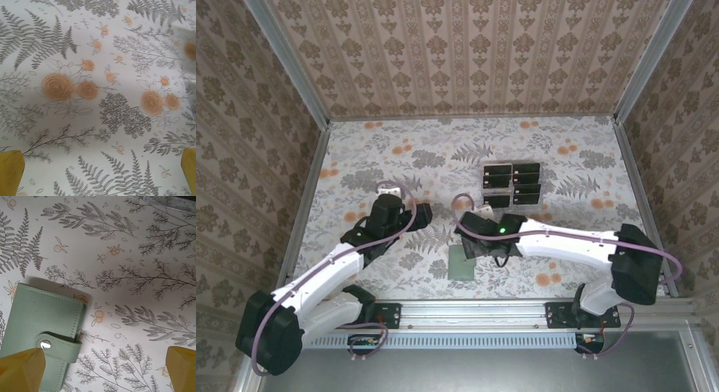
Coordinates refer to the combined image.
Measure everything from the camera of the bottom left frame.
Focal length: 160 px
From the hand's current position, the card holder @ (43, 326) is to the left.
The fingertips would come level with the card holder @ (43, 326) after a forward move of 6 cm.
